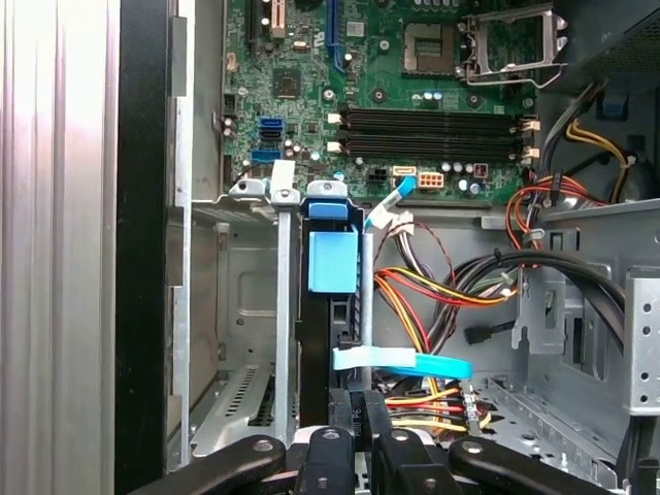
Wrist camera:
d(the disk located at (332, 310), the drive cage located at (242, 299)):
16.6 cm
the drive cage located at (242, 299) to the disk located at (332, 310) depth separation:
14.9 cm
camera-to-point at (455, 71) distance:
31.7 cm
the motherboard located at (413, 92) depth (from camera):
31.9 cm
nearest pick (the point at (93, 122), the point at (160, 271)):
the point at (160, 271)
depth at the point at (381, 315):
33.4 cm
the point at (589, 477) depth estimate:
19.9 cm
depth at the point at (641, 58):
27.2 cm
